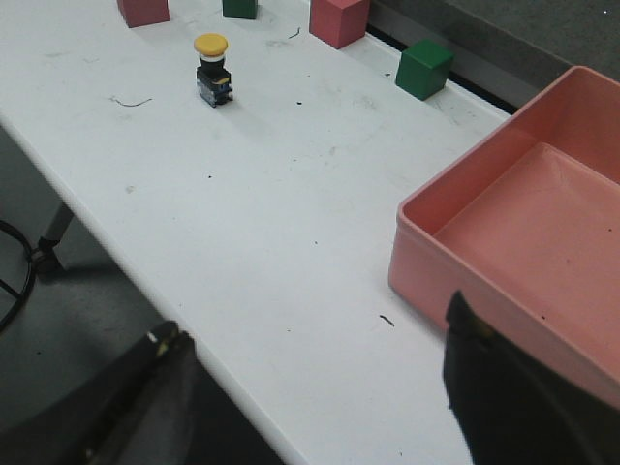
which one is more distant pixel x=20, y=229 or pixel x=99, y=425 pixel x=20, y=229
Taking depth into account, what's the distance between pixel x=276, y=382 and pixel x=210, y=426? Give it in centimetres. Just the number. 75.5
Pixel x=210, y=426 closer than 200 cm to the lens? Yes.
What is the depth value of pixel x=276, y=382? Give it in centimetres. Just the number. 38.5
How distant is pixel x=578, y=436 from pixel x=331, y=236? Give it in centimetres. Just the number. 41.4
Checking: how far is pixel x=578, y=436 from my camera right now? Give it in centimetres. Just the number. 6.4
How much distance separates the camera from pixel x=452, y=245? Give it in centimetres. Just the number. 47.4
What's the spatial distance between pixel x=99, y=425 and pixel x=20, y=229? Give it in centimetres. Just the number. 144.6
